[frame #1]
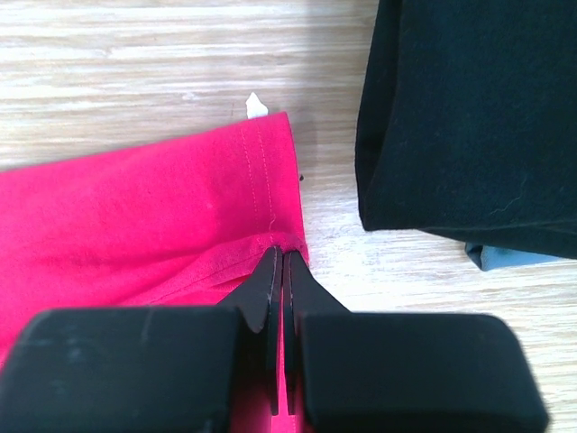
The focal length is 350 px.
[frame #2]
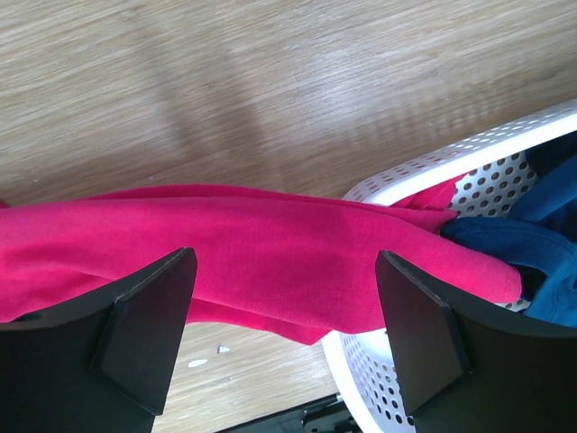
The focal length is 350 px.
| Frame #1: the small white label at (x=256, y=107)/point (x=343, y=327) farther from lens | The small white label at (x=256, y=107) |
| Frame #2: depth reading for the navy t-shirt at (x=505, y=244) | 9.5 inches |
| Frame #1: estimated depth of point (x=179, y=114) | 6.7 inches |
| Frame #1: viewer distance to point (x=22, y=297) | 6.5 inches |
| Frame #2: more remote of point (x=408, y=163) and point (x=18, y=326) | Point (x=408, y=163) |
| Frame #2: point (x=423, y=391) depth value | 3.9 inches |
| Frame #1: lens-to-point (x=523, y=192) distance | 3.7 inches |
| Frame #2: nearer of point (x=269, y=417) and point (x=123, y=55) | Point (x=123, y=55) |
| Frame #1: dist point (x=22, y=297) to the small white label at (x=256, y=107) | 5.6 inches |
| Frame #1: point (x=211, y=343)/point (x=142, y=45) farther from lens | Point (x=142, y=45) |
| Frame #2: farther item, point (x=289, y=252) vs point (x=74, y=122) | Point (x=74, y=122) |
